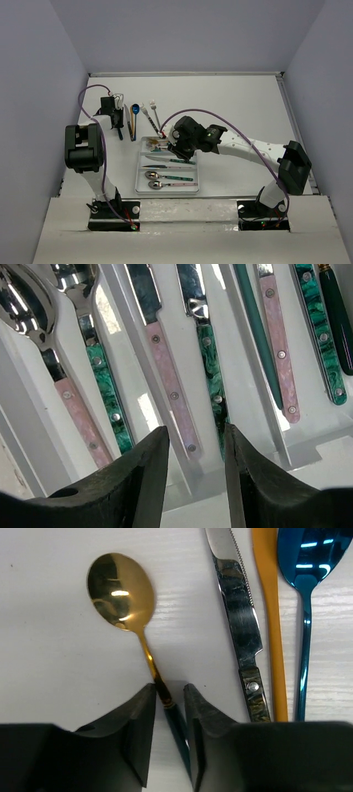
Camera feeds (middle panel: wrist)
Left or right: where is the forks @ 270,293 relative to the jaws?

right

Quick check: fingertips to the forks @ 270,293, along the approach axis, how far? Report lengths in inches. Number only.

4.8

